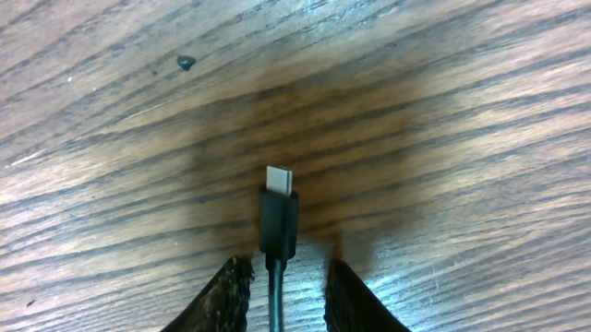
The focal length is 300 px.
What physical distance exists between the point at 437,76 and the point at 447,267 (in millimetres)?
60

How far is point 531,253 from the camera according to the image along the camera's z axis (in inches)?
3.65

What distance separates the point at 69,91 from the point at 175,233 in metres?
0.053

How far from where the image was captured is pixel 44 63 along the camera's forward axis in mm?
85

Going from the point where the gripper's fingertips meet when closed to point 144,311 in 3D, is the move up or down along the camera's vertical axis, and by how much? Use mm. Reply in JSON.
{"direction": "down", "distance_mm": 18}

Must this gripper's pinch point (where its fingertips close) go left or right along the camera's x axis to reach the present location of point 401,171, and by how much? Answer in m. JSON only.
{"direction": "right", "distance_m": 0.032}

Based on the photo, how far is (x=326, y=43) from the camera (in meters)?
0.080

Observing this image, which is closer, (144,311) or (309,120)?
(309,120)

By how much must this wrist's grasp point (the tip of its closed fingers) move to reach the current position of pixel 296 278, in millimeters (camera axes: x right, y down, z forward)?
(2, 3, 4)

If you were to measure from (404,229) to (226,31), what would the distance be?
7.8cm

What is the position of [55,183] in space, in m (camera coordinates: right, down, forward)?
(-0.076, 0.006, 0.095)

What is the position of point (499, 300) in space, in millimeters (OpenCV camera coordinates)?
(68, 45, 98)

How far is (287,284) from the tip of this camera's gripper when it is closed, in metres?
0.007

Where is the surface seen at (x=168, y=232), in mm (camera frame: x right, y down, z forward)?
(-41, 22, 97)

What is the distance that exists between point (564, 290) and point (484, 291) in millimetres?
25

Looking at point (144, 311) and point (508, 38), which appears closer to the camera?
point (508, 38)

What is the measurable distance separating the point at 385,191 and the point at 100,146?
88 millimetres

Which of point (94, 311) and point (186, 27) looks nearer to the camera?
point (186, 27)

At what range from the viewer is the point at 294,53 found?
0.081 meters

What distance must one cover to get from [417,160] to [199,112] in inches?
2.54

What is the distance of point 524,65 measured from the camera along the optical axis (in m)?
0.079

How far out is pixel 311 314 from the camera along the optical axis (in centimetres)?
10.3

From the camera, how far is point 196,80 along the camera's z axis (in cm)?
8.4

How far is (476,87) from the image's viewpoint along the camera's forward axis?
0.081m

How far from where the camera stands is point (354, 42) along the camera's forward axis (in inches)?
3.12
